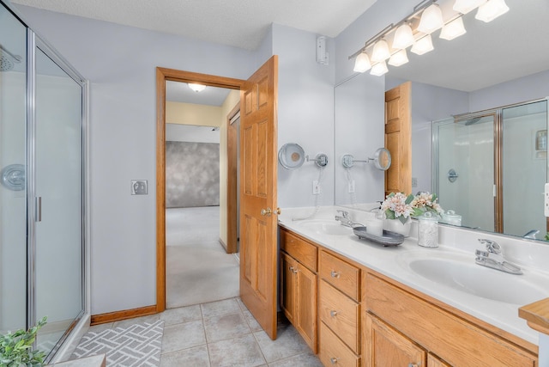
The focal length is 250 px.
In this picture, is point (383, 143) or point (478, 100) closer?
point (478, 100)

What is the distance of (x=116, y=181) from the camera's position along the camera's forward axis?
7.06 feet

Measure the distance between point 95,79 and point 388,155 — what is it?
2.42 meters

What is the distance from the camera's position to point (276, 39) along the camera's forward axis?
2.15 metres

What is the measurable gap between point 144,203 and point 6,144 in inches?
38.0

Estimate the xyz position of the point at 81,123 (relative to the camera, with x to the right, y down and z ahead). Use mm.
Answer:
(-1560, -484, 2012)

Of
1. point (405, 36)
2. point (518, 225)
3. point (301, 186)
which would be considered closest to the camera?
point (518, 225)

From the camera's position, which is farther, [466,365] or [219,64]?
[219,64]

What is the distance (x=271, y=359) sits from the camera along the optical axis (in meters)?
1.65

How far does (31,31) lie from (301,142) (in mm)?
1843

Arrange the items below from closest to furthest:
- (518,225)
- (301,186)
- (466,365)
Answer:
(466,365)
(518,225)
(301,186)

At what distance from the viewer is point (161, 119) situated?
2.27 m

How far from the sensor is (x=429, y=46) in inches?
58.0

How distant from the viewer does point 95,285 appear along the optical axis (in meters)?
2.10

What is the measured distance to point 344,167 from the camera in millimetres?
2254

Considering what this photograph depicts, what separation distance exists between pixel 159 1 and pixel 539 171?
247 centimetres

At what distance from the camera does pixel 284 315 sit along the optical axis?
211 cm

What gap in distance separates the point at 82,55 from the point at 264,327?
2.64 meters

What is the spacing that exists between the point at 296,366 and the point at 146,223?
1.65 metres

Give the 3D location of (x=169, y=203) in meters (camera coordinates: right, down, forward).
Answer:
(-3.83, 0.72, 9.10)

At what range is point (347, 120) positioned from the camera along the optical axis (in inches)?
86.5

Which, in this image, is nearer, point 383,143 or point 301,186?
point 383,143

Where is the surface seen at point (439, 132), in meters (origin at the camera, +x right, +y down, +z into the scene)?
(0.92, -0.28, 1.40)
